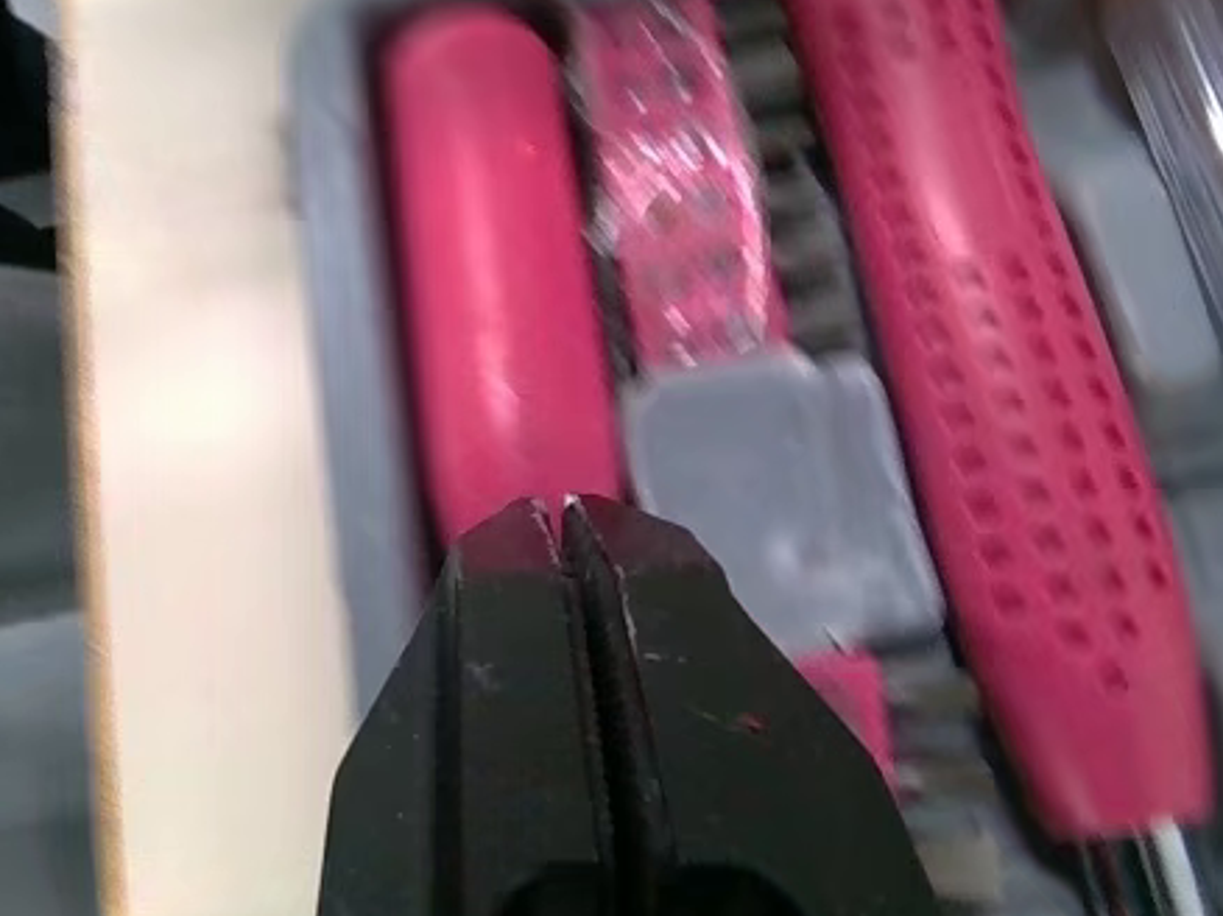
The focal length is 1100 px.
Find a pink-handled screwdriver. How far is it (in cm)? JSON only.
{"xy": [1045, 520], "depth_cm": 10.4}
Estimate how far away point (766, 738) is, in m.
0.06
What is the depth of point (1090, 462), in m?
0.10
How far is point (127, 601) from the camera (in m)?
0.14
